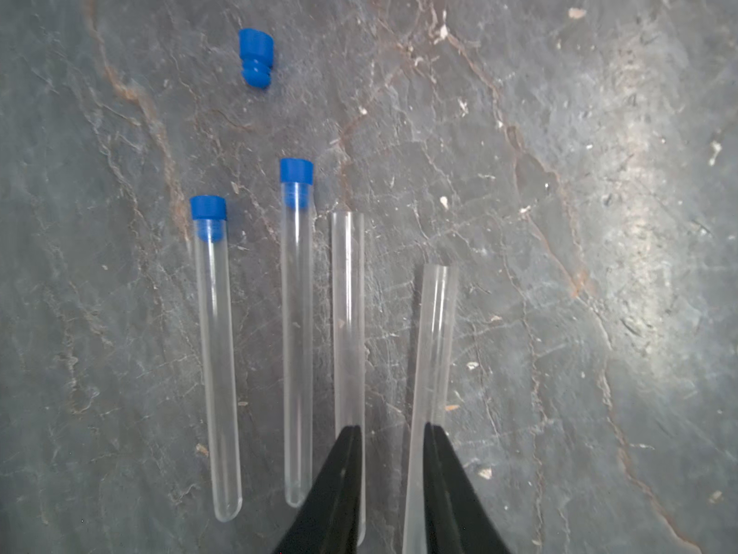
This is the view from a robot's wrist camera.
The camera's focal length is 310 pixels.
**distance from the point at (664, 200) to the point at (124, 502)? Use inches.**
12.8 inches

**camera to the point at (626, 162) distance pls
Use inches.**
4.6 inches

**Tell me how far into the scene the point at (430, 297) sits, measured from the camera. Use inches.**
5.6 inches

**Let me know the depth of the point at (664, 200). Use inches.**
4.4 inches

